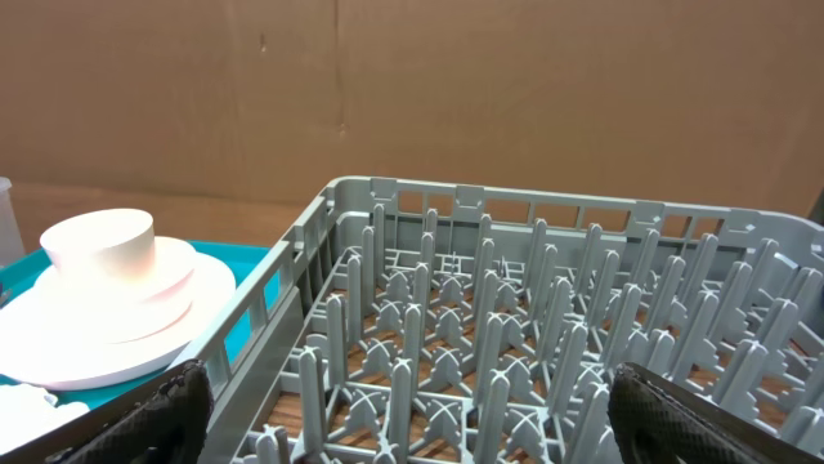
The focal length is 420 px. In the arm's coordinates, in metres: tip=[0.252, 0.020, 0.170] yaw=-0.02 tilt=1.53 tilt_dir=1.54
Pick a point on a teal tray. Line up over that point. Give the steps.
Teal tray: pixel (241, 257)
Spot straight below the gripper: below the image
Error right in the image ≈ -0.185 m
Error up in the image ≈ 0.346 m
Image right, in the arm's axes = (cos(yaw), sin(yaw)) = (cos(-0.02), sin(-0.02)) = (1.000, -0.020)
Image up, in the arm's axes = (-sin(yaw), cos(yaw)) = (0.020, 1.000)
Move = error right × image right + error up × image up = -0.185 × (1.000, -0.020) + 0.346 × (0.020, 1.000) = (-0.178, 0.350) m
Goal = tip + move = (0.252, 0.020) + (-0.178, 0.350) = (0.074, 0.370) m
Distance to move = √((-0.178)² + 0.350²) = 0.393 m
Already lined up (within 0.02 m)? 0.393 ≥ 0.02, so no
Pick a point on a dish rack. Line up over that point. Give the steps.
Dish rack: pixel (451, 328)
Spot straight below the gripper: below the image
Error right in the image ≈ 0.045 m
Error up in the image ≈ 0.218 m
Image right, in the arm's axes = (cos(yaw), sin(yaw)) = (cos(-0.02), sin(-0.02)) = (1.000, -0.020)
Image up, in the arm's axes = (-sin(yaw), cos(yaw)) = (0.020, 1.000)
Move = error right × image right + error up × image up = 0.045 × (1.000, -0.020) + 0.218 × (0.020, 1.000) = (0.049, 0.217) m
Goal = tip + move = (0.252, 0.020) + (0.049, 0.217) = (0.301, 0.237) m
Distance to move = √(0.049² + 0.217²) = 0.222 m
Already lined up (within 0.02 m)? 0.222 ≥ 0.02, so no
